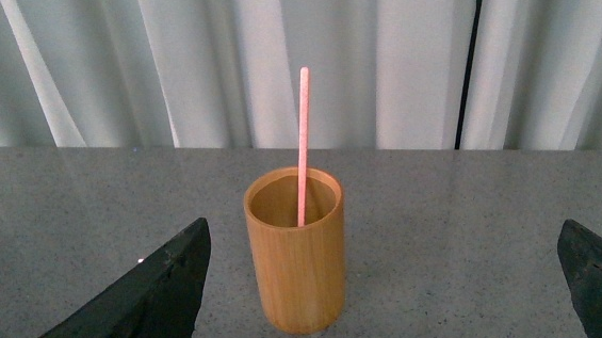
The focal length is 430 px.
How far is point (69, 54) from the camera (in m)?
0.582
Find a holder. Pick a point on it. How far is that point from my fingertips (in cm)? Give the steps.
Where the fingertips would meet: pixel (375, 230), depth ≈ 10.0 cm
Holder: pixel (295, 263), depth ≈ 32.9 cm
Forward = object depth - fingertip depth = 32.9 - 10.0 = 22.9 cm
Right of the fingertips ≈ -4.4 cm
Down from the fingertips ≈ 7.7 cm
Straight-line distance = sqrt(forward^2 + right^2 + down^2) = sqrt(22.9^2 + (-4.4)^2 + 7.7^2) = 24.6 cm
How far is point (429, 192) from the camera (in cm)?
55.7
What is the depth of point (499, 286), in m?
0.424
